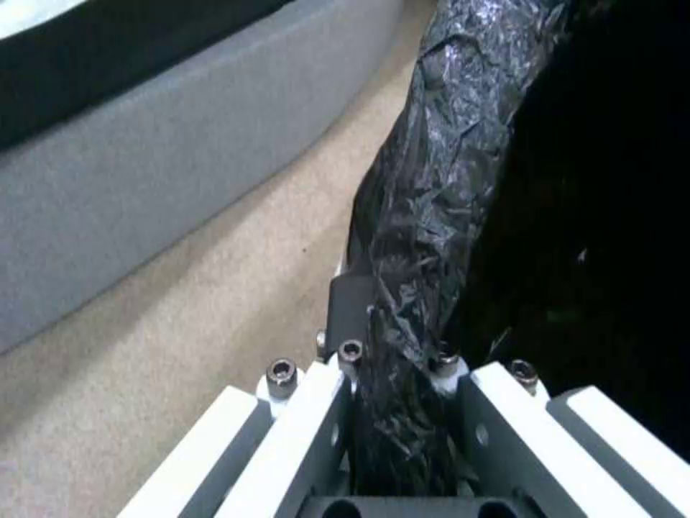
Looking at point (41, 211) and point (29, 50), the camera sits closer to point (29, 50).
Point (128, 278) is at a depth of 469 mm.
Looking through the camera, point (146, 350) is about 424 mm away.
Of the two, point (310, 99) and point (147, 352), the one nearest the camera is point (147, 352).
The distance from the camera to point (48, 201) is 358 mm.
